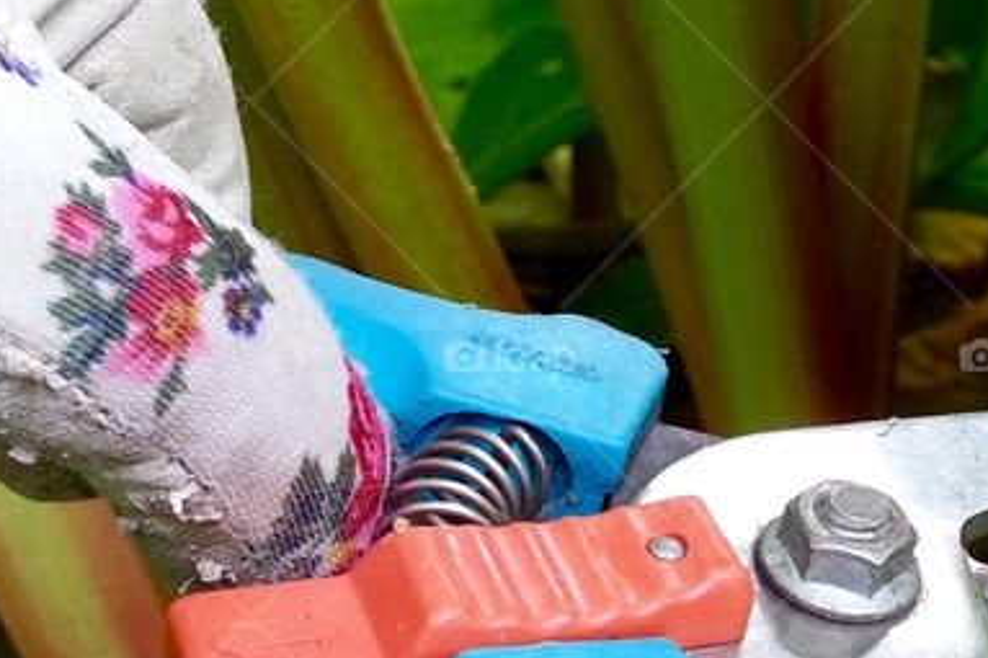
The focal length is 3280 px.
**Question:** How much jaw opening does the metal coil spring at pixel <473, 478> require (metres)? No need to be exact. Just the number.
**Answer:** 0.01

**Question:** Camera-to-red safety latch at pixel <452, 607> range (metres)? No need to be exact. Just the number.
**Answer:** 0.27

